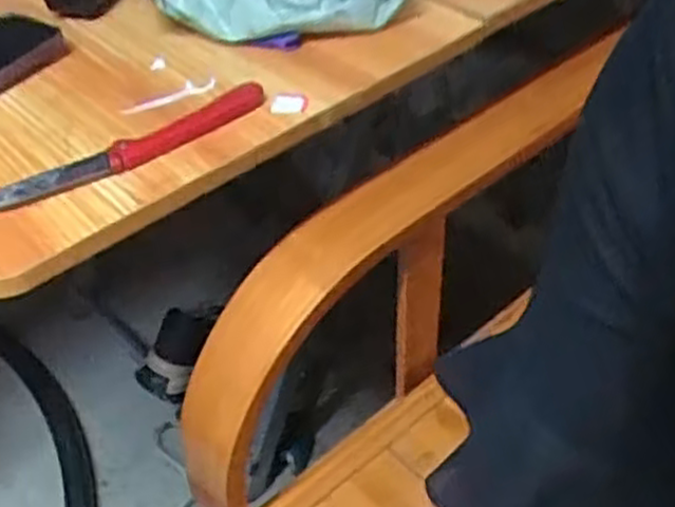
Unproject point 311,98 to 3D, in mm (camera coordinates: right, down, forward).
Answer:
(-18, -106, 562)

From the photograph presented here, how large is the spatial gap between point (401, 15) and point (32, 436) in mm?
889

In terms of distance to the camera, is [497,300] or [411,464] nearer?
[411,464]

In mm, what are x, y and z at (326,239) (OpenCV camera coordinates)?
(-8, -11, 624)

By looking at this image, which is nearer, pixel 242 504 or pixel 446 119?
pixel 242 504

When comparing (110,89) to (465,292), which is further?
(465,292)

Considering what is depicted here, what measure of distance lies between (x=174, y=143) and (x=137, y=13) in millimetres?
175

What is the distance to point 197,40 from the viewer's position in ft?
2.034

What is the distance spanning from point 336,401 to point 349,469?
0.453 m

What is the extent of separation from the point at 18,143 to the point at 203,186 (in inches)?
5.66

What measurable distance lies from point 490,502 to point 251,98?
0.327 m

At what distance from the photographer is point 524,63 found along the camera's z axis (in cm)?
125.4

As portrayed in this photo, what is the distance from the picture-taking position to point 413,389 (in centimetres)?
75.8

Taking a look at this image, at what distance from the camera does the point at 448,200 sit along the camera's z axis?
0.653 meters

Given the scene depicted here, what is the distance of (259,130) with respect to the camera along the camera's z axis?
1.790 feet

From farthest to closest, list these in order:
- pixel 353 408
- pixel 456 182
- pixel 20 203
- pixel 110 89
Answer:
pixel 353 408
pixel 456 182
pixel 110 89
pixel 20 203

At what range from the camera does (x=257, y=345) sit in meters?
0.586

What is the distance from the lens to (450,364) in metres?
0.388

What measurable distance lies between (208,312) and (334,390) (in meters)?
0.207

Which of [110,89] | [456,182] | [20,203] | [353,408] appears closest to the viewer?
[20,203]

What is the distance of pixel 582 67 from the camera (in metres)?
0.755

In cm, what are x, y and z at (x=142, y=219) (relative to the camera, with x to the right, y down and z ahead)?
(-11.9, -2.1, 49.0)

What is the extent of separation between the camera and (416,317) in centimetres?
71.5
